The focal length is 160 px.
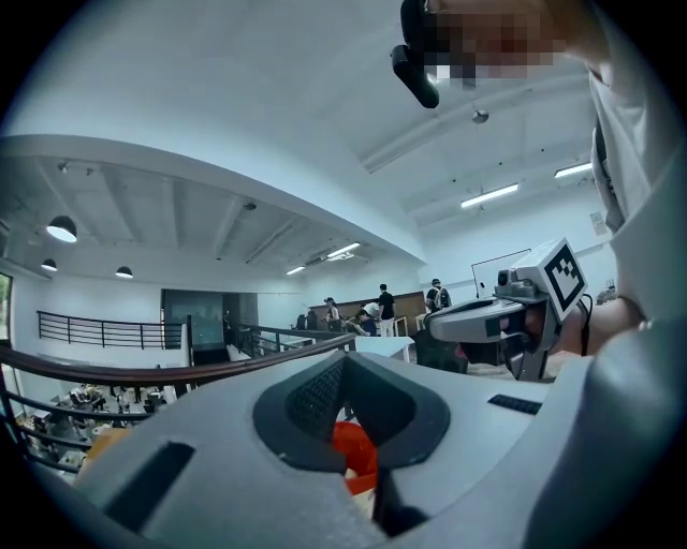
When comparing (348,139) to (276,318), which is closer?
(348,139)

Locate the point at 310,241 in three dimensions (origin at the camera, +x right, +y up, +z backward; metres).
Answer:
(-1.047, 0.995, -5.163)

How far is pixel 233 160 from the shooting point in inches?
34.18

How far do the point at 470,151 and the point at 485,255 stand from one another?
265.5 cm

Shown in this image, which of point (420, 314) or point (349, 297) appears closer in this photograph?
point (420, 314)

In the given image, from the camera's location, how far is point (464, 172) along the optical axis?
260.1cm

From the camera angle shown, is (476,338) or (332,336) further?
(332,336)

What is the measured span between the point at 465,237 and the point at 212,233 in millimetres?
7306

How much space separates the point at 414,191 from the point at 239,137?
3.48m

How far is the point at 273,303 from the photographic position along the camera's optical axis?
6.28 meters

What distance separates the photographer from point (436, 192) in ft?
10.68

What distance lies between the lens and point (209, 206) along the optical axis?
299.7 cm

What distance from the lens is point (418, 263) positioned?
4139mm

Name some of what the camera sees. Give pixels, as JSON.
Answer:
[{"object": "red liner", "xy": [355, 451]}]

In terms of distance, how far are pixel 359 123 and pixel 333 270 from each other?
5209mm

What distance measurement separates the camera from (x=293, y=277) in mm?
7254

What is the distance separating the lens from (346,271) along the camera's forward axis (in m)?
6.25

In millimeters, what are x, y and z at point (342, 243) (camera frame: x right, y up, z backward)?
(-1, 974, -5490)
